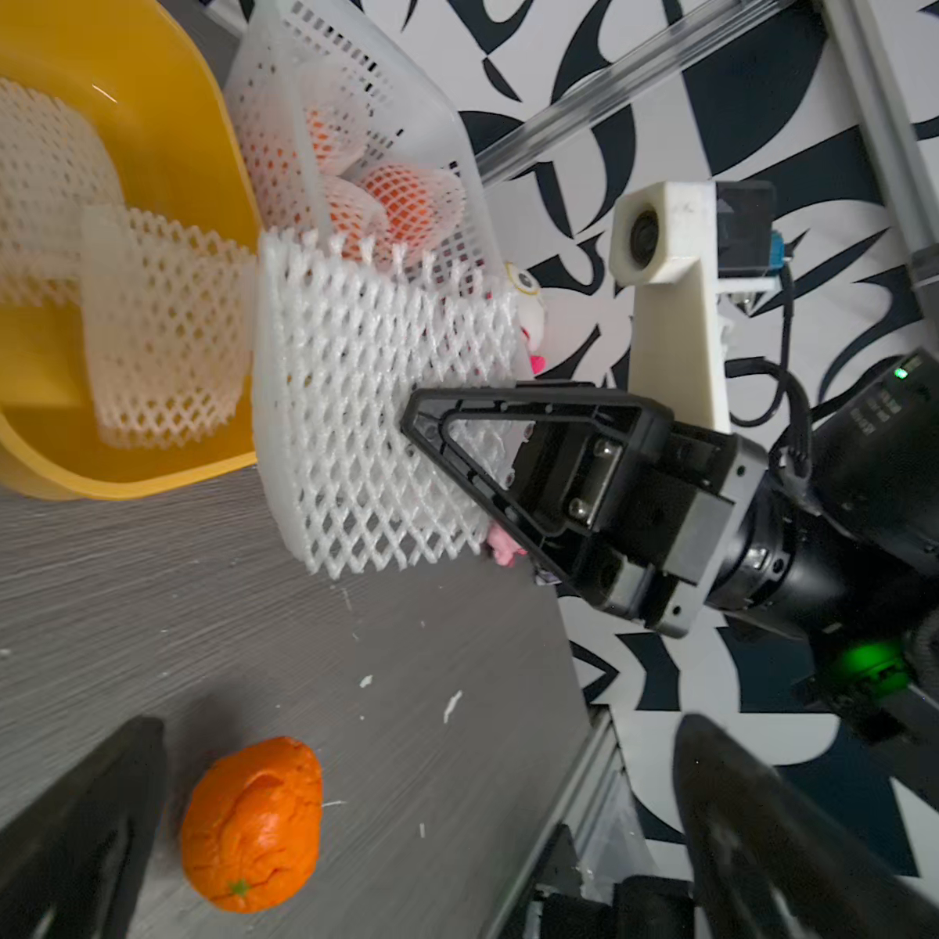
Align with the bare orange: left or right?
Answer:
left
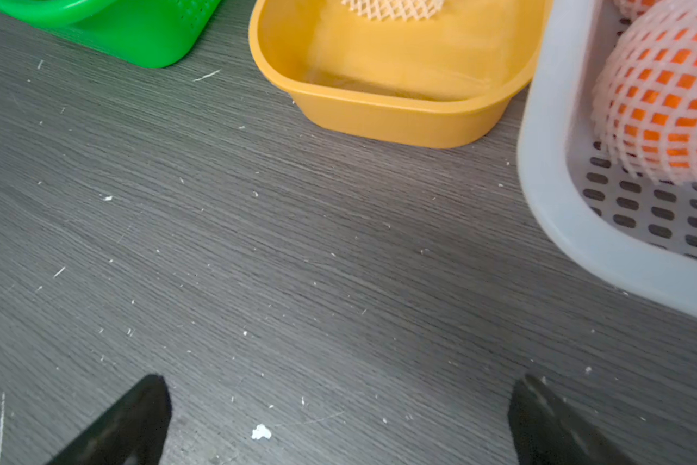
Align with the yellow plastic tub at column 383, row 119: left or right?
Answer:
right
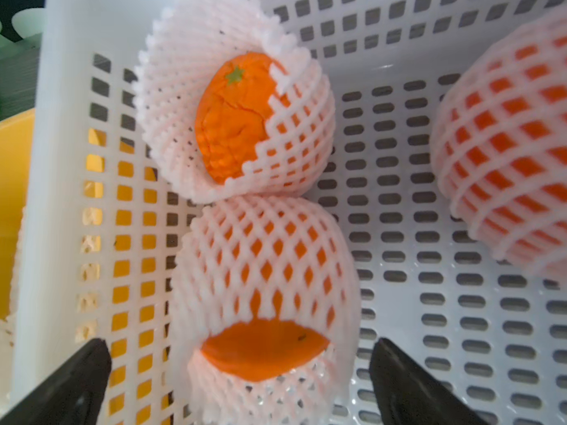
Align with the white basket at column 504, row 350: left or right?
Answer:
right
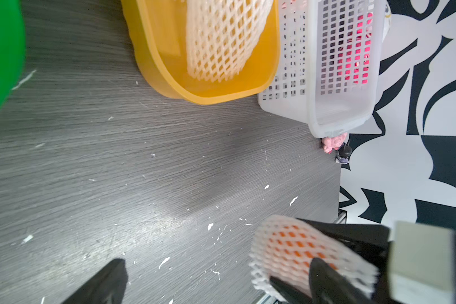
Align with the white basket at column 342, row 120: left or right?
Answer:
right
